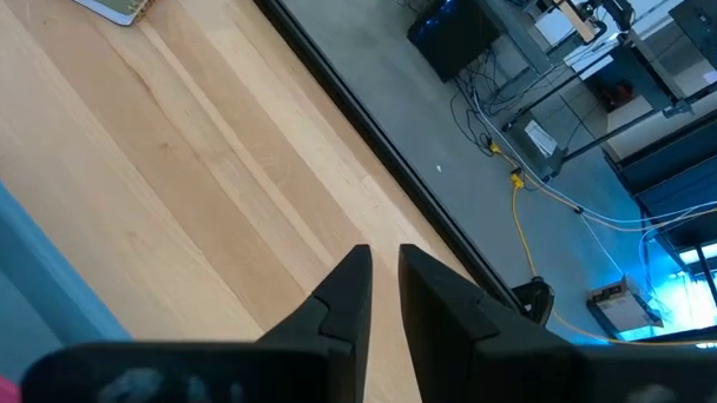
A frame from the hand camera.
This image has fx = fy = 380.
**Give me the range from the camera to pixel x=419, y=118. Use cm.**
245.2 cm

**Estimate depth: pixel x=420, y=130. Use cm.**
239.0 cm

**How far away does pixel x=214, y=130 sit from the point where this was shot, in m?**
0.338 m

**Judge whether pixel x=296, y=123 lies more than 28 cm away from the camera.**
yes

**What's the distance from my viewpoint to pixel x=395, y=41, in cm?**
276.8 cm

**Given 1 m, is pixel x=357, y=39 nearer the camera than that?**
no

